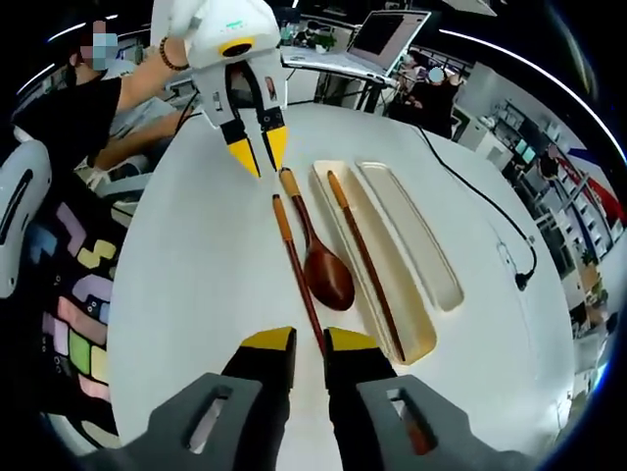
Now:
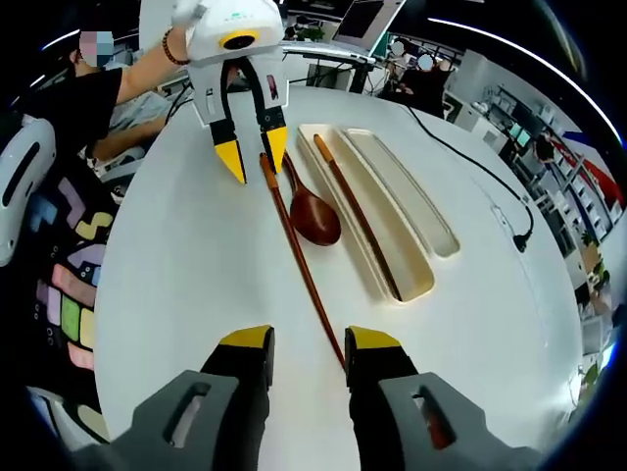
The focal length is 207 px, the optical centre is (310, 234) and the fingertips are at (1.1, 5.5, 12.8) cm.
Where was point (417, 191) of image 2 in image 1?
[428, 237]
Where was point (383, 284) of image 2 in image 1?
[389, 345]
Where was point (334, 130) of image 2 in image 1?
[349, 167]
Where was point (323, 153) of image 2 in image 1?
[337, 196]
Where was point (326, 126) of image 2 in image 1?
[341, 162]
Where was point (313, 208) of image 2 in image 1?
[328, 268]
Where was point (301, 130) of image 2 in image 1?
[315, 167]
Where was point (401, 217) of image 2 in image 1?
[410, 270]
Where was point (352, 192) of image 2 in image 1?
[365, 246]
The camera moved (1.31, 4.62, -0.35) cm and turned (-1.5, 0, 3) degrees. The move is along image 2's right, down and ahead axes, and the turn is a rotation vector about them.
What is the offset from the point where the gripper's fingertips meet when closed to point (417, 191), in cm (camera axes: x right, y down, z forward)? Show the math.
Same point in image 1: (428, 237)
Lens distortion: too large to triangulate
Estimated depth ~ 24.2 cm
Right of the camera ~ 14.1 cm
Down from the camera ~ -5.6 cm
Offset = (right, down, depth) - fingertips = (14.1, -5.6, 24.2) - (1.1, 5.5, 12.8) = (13.0, -11.1, 11.4) cm
Would the fingertips close on that exact spot? no
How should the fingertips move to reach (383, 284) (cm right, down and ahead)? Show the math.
Same point in image 1: (389, 345)
Lens distortion: too large to triangulate
Estimated depth ~ 13.5 cm
Right of the camera ~ 5.1 cm
Down from the camera ~ 3.4 cm
Offset = (right, down, depth) - fingertips = (5.1, 3.4, 13.5) - (1.1, 5.5, 12.8) = (4.0, -2.1, 0.7) cm
Would the fingertips close on that exact spot? no
